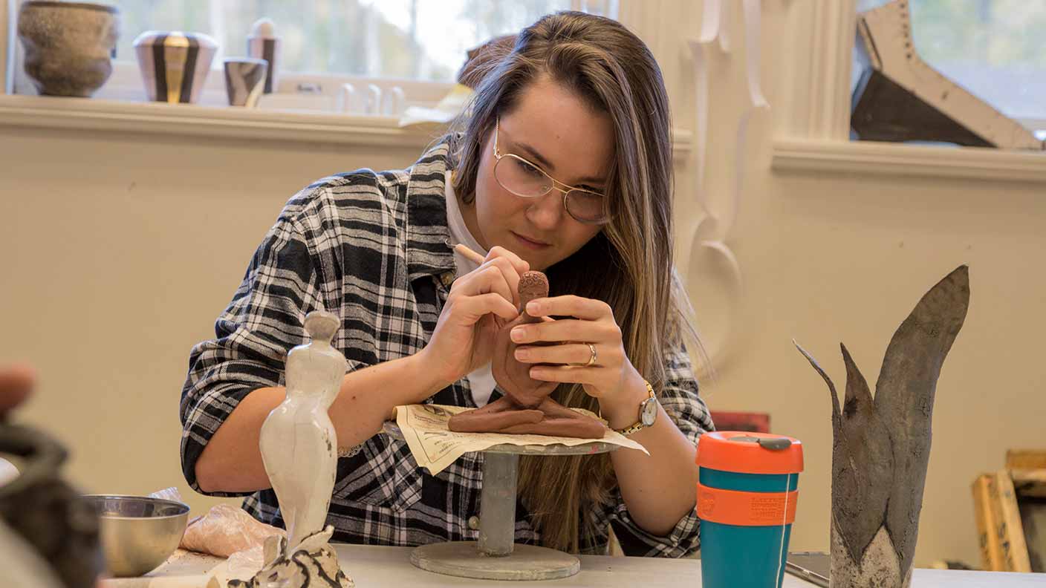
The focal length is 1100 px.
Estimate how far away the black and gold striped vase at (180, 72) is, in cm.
243.8
